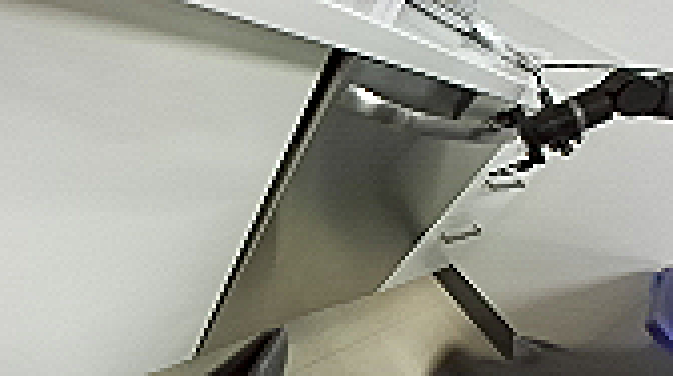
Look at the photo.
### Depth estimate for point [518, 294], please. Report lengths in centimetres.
I'd say 136.2 centimetres.

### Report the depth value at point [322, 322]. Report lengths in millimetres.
Around 1149 millimetres.

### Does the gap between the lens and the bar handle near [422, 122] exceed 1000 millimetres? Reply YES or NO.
NO

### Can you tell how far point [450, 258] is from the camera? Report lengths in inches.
I'd estimate 57.9 inches.

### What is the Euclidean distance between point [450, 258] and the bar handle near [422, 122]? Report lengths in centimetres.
Just about 105.4 centimetres.

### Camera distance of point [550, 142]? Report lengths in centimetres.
Maybe 67.0 centimetres.

